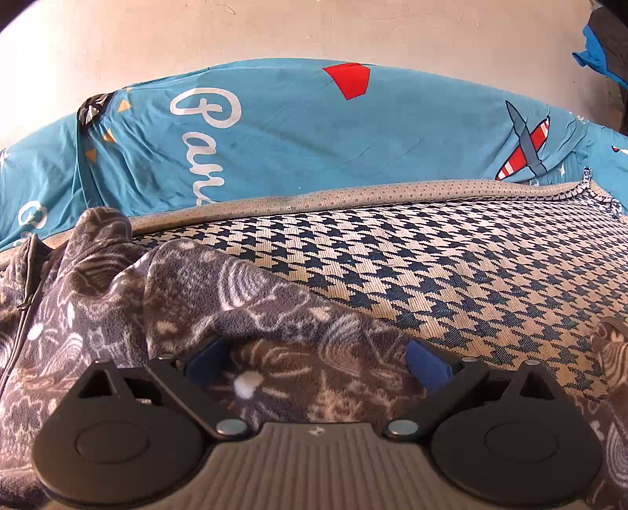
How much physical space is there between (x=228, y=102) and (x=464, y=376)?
13.21 inches

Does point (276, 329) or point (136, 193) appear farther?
point (136, 193)

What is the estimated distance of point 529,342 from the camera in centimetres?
14.7

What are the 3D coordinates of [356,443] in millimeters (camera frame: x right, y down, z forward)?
(8, 35, 53)

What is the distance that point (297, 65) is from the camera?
293mm

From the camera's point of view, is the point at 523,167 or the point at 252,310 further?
the point at 523,167

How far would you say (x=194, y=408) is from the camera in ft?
0.208

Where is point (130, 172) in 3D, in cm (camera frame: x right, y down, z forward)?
(-21.8, -11.8, 28.1)

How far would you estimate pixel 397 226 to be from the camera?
0.875ft

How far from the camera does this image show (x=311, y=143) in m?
0.312

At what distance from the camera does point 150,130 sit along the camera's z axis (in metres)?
0.272

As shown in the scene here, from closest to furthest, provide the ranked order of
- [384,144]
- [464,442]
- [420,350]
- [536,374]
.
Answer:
[464,442] → [536,374] → [420,350] → [384,144]

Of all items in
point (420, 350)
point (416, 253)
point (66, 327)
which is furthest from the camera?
point (416, 253)

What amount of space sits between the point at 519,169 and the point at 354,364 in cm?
43.8

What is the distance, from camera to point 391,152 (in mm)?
328

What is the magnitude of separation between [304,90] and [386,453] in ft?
1.145

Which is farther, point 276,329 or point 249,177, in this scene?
point 249,177

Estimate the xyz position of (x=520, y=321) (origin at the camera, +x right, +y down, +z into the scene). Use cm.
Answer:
(13.9, 3.3, 16.1)

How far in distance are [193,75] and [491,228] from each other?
1.261ft

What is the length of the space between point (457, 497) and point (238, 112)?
352 mm

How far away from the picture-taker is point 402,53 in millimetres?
347

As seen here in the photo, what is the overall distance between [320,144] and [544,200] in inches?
14.43

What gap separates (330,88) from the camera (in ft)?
0.975
